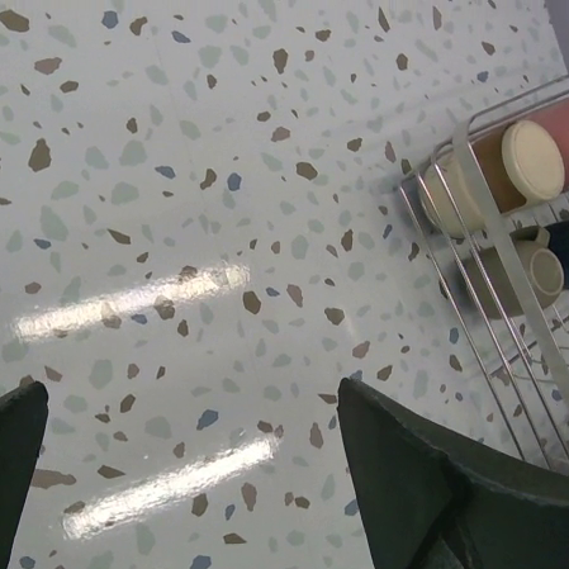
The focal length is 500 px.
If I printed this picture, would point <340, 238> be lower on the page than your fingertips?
no
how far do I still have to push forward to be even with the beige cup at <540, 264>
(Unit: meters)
0.213
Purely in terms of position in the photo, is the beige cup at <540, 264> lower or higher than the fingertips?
higher
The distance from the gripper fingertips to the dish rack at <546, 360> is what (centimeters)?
33.1
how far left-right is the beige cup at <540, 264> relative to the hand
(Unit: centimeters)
right 27.4
